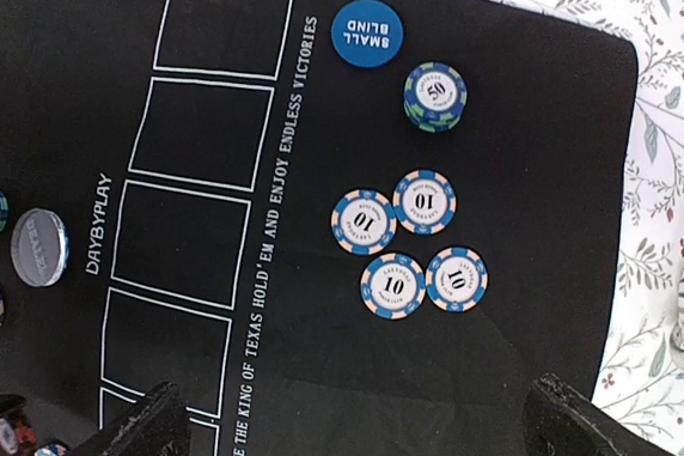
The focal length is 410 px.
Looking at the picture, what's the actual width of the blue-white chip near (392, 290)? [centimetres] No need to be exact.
Around 4 cm across.
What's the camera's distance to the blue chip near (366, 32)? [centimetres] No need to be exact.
26 cm.
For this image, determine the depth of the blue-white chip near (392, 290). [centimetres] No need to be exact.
Roughly 24 cm from the viewpoint.
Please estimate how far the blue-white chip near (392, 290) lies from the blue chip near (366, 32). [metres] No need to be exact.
Close to 0.17 m.
